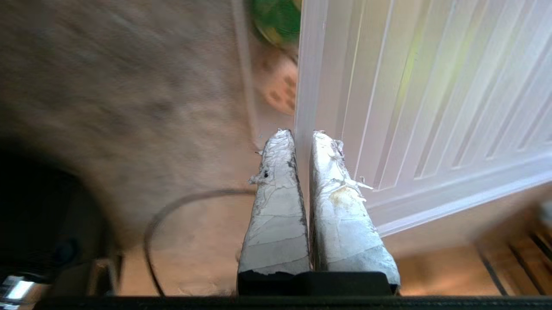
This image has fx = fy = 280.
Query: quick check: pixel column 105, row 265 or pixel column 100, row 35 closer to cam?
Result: Pixel column 100, row 35.
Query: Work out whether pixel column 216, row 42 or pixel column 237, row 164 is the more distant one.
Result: The farther one is pixel column 237, row 164.
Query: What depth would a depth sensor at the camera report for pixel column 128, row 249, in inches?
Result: It's about 25.4 inches away.
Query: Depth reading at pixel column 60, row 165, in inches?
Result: The depth is 15.0 inches.
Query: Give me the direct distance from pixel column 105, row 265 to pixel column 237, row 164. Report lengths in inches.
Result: It's about 10.1 inches.
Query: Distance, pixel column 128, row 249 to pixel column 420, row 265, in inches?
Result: About 61.2 inches.
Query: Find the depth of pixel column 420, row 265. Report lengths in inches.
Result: About 62.7 inches.
